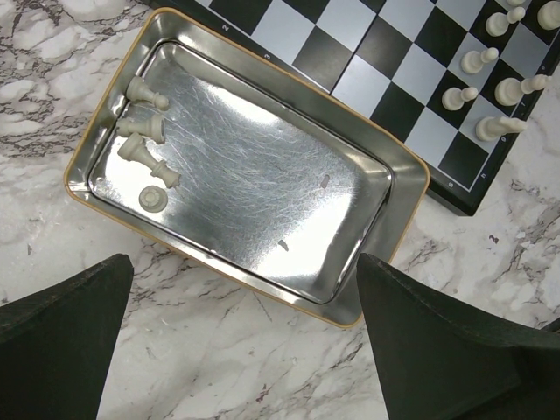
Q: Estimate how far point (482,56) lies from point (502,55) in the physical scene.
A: Roughly 3.7 centimeters
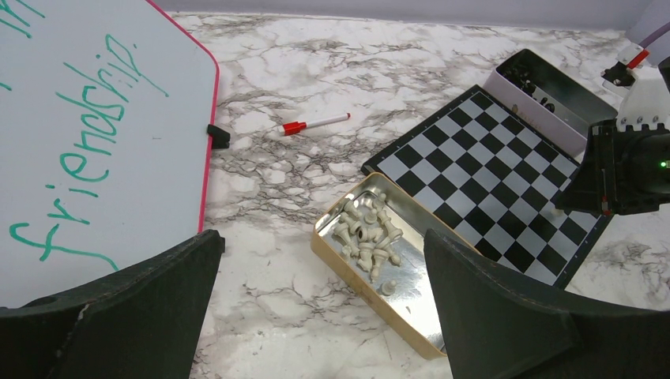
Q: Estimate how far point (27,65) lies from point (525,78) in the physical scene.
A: Roughly 69.1 centimeters
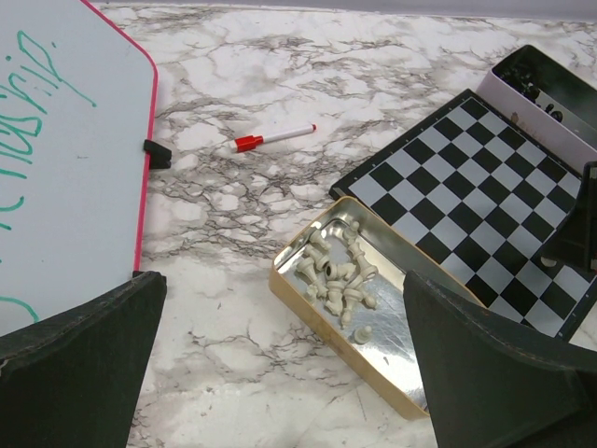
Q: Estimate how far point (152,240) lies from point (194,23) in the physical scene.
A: Roughly 34.8 centimeters
